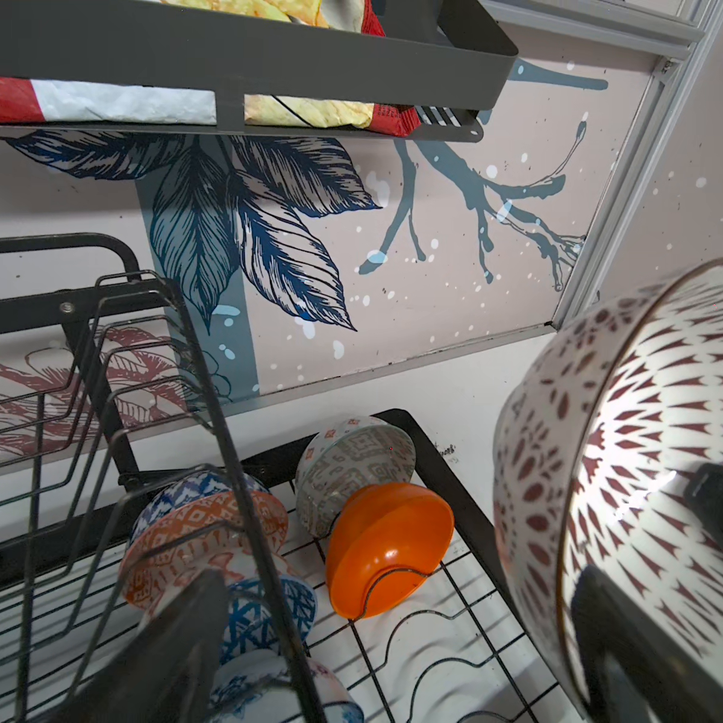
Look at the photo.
**After spinning the image a half circle, would the orange-white patterned bowl at pixel (154, 570) lie left or right of centre?
(a) left
(b) right**
b

**Which half of a mirrored copy of this photo contains the part of the blue-white floral bowl at pixel (250, 696), left or right?
(a) left
(b) right**
b

